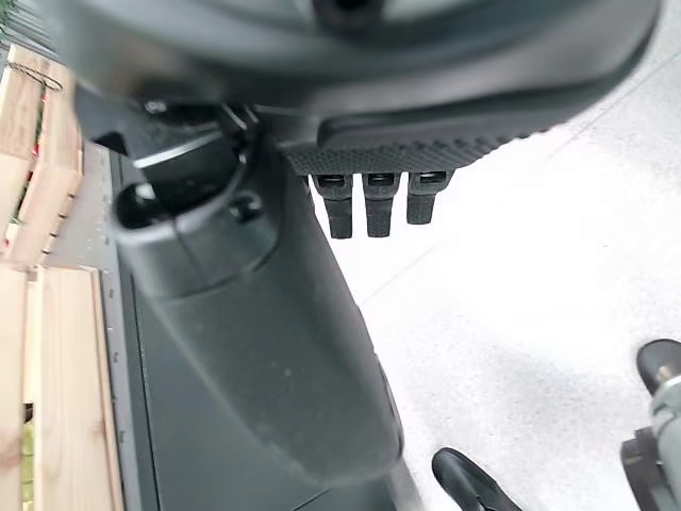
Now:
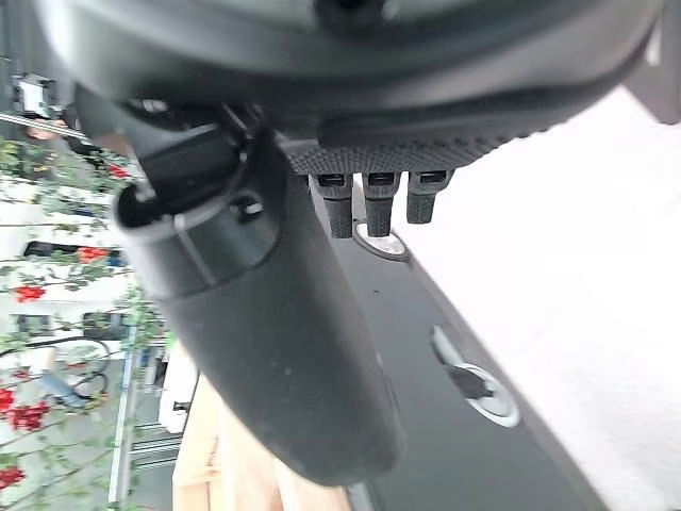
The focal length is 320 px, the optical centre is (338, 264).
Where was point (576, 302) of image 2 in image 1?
[408, 271]
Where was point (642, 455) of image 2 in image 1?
[428, 404]
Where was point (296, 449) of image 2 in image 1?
on the gripper
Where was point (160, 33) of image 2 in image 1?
on the gripper
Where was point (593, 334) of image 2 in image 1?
[414, 300]
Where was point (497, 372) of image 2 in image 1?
hidden
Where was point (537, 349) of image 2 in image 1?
[371, 309]
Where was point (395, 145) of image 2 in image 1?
on the gripper
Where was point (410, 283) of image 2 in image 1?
hidden
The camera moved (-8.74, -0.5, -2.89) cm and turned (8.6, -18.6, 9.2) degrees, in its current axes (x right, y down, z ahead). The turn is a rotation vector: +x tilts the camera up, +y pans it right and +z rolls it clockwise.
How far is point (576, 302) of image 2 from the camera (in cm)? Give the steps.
In image 1: (408, 271)
Lens distortion: small
Corrected for the turn = (408, 271) rotated by (-8.6, 18.6, -9.2) degrees = (536, 302)
Parallax in x = 536 - 576 = -40 px
Pixels from centre = 536 - 338 = 198 px
Depth = (focal length * move right - pixels from centre * move ahead) / parallax = (320 * (-8.74) - 198 * (-2.89)) / (-40) = (-2796.8 - (-572.22)) / (-40) = -2224.58 / (-40) = 55.6 cm
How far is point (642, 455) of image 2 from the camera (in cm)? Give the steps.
In image 1: (428, 404)
Lens distortion: too large to triangulate
Estimated depth ≈ 46.4 cm
